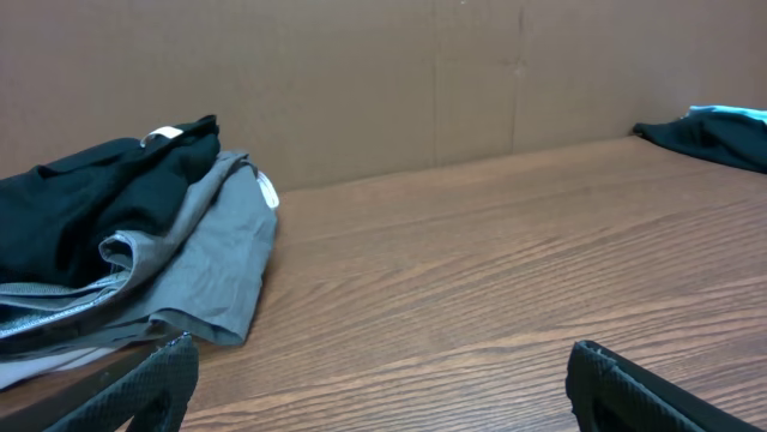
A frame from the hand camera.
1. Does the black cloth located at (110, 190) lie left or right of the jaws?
left
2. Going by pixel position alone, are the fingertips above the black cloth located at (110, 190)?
no
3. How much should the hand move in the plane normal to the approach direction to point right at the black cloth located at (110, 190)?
0.209 m to the left / 0.039 m down
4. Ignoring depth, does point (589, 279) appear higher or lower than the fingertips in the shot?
higher
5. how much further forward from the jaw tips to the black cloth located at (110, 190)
0.202 m
